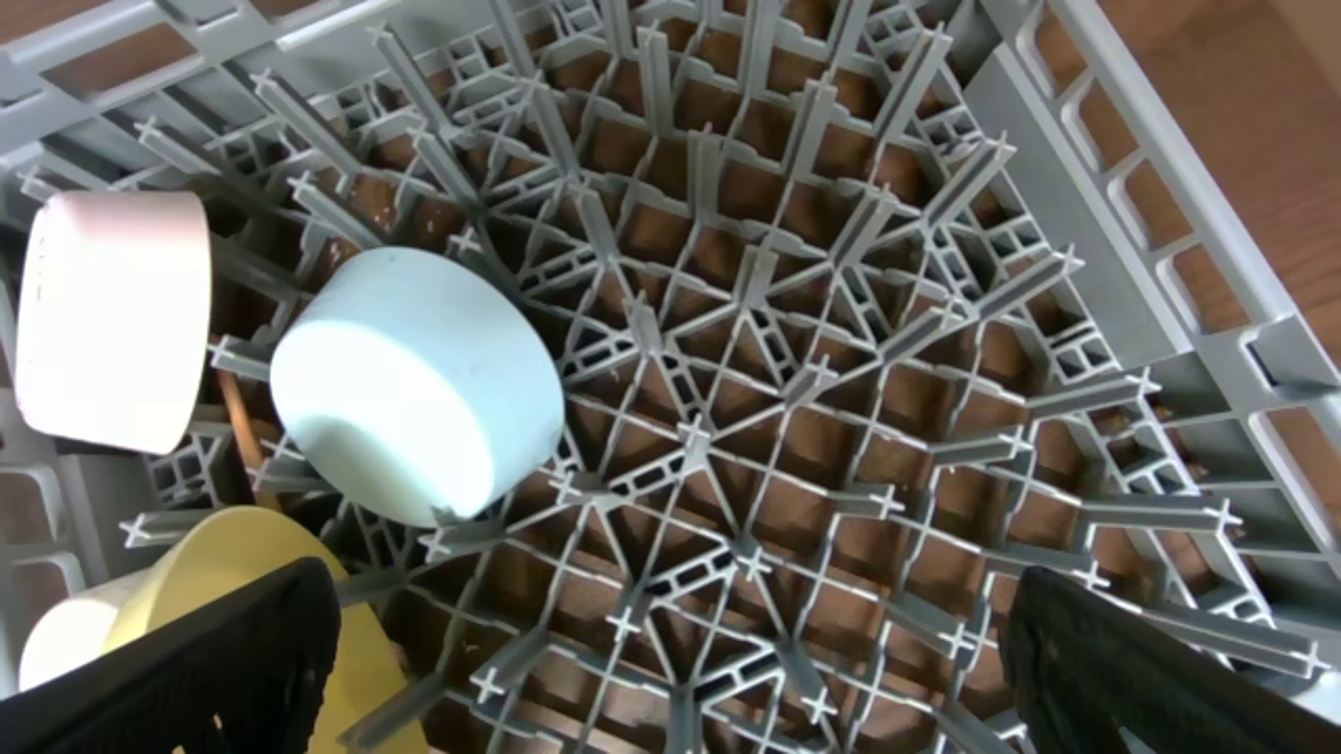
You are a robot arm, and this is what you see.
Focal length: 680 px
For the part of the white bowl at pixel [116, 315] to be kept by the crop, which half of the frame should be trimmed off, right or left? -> Right.
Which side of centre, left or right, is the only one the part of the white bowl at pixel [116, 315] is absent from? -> Right.
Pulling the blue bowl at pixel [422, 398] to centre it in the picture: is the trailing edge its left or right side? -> Left.
